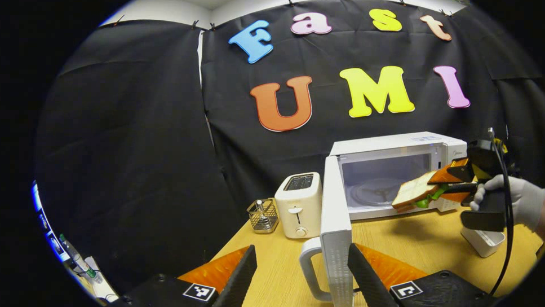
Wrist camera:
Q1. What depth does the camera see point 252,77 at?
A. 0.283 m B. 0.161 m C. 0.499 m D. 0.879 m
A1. D

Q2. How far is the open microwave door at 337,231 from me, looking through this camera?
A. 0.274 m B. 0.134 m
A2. B

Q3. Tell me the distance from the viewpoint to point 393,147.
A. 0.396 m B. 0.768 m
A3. A

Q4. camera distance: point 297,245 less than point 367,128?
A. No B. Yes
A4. B

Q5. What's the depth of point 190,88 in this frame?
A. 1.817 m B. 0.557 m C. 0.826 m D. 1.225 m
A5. C

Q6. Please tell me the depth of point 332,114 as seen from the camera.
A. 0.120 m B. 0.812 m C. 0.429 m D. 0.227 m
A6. B

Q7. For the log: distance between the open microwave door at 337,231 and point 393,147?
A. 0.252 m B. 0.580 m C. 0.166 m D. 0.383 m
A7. D

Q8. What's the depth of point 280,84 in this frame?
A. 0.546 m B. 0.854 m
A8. B

